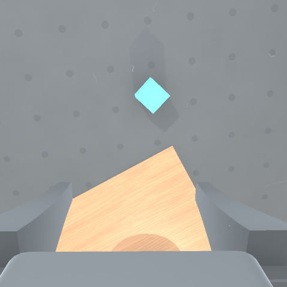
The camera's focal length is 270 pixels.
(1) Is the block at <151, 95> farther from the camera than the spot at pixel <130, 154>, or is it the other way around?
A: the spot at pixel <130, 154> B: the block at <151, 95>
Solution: A
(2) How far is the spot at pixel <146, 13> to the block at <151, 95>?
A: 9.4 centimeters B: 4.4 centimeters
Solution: A
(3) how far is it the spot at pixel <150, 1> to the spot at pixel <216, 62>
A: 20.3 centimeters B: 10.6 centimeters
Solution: B
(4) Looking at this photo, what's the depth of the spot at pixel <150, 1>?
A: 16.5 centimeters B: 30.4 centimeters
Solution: B
